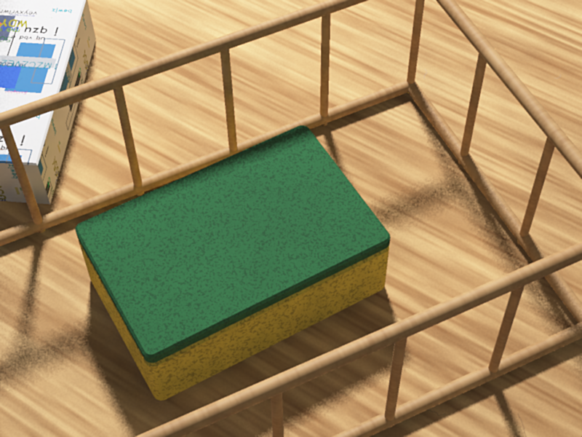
The sponge seen at <233, 258> lies at roughly 42.2 cm from the camera.
The Euclidean distance from the sponge seen at <233, 258> to the spot at <10, 418> measures 11.1 cm.
The spot at <156, 360> appears at a camera distance of 40.1 cm.
The segment joining the spot at <230, 266> and the spot at <206, 124> has a length of 11.6 cm.
The actual distance between the spot at <134, 12> and the spot at <156, 360> is close to 23.1 cm.
The spot at <206, 124> is more remote from the camera than the spot at <10, 418> by 8.9 cm.
Between the spot at <230, 266> and the spot at <134, 12>, the nearer to the camera turns out to be the spot at <230, 266>.
